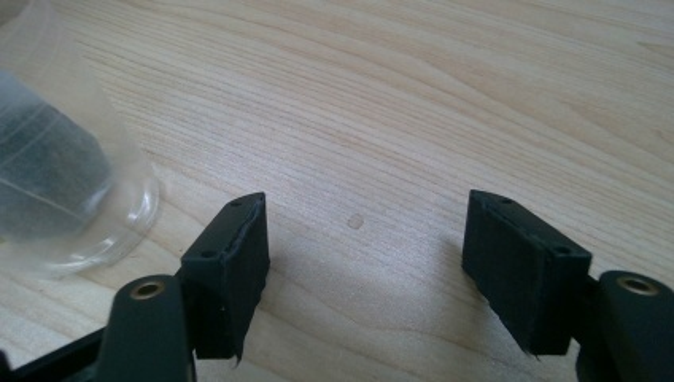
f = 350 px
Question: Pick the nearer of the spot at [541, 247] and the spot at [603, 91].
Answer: the spot at [541, 247]

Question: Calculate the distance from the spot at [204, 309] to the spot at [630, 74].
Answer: 191 millimetres

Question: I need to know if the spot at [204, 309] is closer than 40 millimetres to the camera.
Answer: no

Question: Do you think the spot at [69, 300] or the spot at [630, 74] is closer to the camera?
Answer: the spot at [69, 300]

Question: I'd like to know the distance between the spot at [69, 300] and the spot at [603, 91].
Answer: 210 millimetres

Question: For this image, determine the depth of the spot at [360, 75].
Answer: 150 millimetres

